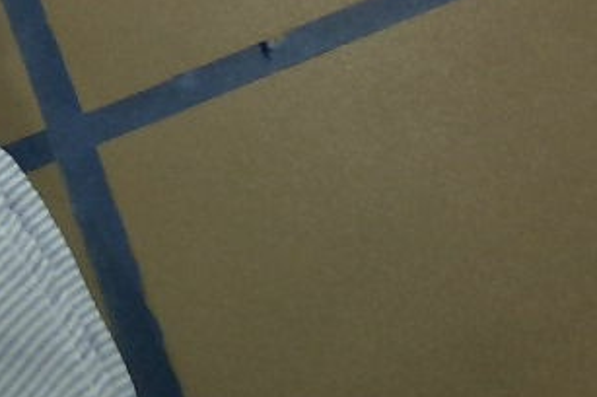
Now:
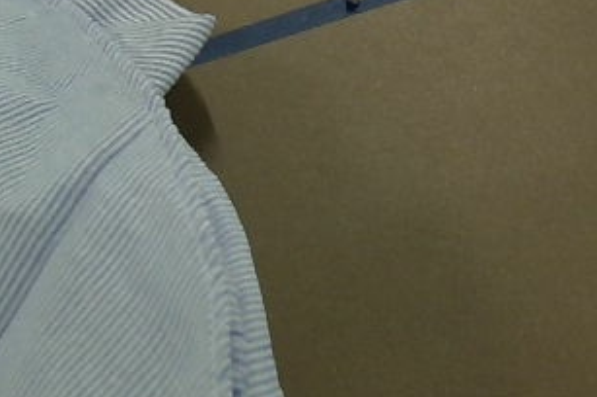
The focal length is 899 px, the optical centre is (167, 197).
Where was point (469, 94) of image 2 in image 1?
out of view
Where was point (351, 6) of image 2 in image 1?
out of view
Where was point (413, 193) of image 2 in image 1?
out of view
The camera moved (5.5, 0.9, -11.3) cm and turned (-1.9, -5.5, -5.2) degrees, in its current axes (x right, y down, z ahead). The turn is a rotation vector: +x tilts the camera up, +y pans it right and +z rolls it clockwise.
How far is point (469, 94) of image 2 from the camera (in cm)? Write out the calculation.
Same point in image 1: out of view, so can't triangulate
Depth ≈ 28.7 cm
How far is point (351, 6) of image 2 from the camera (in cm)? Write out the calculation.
Same point in image 1: out of view, so can't triangulate
Depth ≈ 31.6 cm
